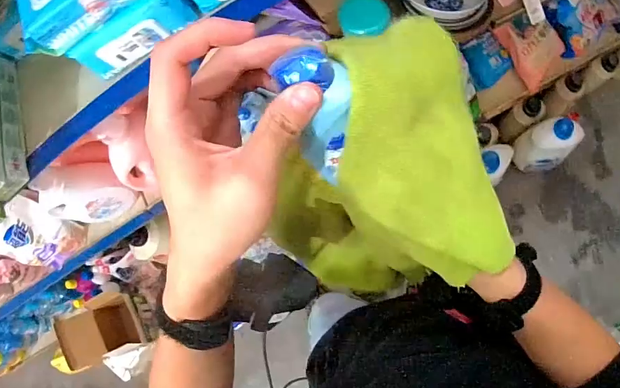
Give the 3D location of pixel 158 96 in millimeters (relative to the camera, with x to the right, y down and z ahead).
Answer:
(-66, -45, 180)

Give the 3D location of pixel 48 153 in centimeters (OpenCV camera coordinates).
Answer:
(-40.5, -7.3, 58.1)

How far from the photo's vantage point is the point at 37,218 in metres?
0.849

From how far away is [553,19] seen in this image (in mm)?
1138

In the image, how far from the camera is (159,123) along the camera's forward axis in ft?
0.604

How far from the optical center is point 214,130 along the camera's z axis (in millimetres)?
226

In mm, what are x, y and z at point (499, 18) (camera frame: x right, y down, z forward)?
(422, -387, 821)

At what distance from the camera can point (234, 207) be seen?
0.642 feet

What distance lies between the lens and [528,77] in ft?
3.864

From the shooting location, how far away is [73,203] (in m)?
0.857

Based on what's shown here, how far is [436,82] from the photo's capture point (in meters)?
0.223

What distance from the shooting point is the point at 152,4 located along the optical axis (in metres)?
0.497
